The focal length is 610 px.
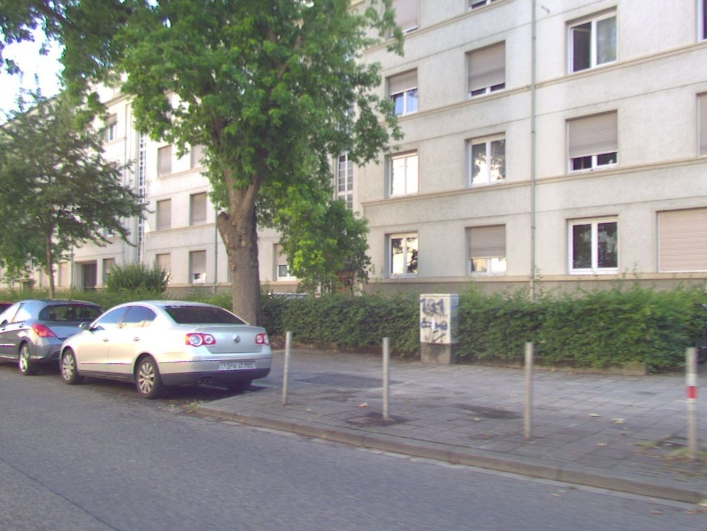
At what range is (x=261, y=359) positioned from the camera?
934 centimetres

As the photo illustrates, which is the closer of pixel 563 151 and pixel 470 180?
pixel 563 151

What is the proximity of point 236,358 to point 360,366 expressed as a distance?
418cm

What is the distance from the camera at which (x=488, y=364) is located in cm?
1188

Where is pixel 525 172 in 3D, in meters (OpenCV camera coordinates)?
(5.52, -2.88, 19.58)

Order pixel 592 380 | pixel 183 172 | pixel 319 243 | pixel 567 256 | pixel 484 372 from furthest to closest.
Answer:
pixel 183 172, pixel 567 256, pixel 319 243, pixel 484 372, pixel 592 380

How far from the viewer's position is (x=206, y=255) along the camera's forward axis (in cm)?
3210

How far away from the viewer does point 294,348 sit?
7.83 m

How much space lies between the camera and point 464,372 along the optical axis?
36.9 ft

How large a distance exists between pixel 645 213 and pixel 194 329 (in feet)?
44.0

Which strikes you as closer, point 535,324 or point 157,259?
point 535,324

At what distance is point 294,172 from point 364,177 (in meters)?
9.15

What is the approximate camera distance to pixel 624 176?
56.9ft

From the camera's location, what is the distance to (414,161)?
23.5 metres

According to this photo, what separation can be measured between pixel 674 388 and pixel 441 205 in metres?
13.8

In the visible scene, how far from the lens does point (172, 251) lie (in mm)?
34441

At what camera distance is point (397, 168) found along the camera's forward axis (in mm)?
24175

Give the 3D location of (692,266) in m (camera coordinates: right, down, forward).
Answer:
(9.13, 0.04, 16.17)

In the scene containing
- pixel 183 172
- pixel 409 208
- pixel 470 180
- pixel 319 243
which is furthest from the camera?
pixel 183 172

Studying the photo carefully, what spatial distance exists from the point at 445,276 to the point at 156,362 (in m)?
14.0

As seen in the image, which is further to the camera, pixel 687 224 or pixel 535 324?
pixel 687 224

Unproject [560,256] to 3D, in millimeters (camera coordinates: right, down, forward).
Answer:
(6358, -250, 18656)

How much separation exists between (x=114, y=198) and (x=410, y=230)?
11626 millimetres
